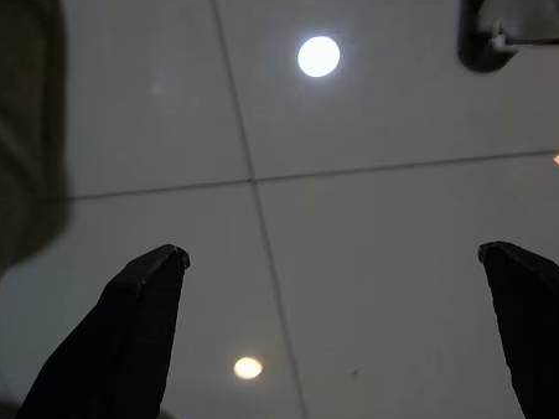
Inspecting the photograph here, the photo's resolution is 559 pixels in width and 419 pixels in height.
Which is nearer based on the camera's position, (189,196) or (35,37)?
(35,37)

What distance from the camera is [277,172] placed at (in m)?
0.683

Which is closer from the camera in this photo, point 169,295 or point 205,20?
point 169,295

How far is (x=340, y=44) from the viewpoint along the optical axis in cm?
59.1

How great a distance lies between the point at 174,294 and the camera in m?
0.102

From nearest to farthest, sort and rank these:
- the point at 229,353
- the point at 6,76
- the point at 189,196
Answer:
1. the point at 6,76
2. the point at 189,196
3. the point at 229,353

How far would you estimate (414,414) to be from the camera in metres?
0.858

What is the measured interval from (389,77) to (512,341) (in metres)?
0.543

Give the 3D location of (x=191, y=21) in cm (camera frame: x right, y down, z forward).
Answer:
(-10.8, -23.0, 60.7)

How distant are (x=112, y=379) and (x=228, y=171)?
0.630 meters

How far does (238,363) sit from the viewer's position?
2.830ft

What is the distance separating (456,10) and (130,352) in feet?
1.902

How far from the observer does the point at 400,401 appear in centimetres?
84.8

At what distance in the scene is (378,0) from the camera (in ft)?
1.841

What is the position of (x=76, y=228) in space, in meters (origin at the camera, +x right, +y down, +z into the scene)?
(-0.314, 0.029, 0.785)

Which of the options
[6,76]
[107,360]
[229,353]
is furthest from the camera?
[229,353]

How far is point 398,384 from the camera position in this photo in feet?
2.731

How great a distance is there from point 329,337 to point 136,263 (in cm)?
74.9

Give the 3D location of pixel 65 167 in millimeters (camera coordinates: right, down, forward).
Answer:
(-312, -61, 736)

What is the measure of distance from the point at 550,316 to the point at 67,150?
0.735 meters

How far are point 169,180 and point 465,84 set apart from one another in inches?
16.36

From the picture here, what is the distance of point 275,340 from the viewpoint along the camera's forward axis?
0.828 m

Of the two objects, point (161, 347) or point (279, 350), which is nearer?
point (161, 347)
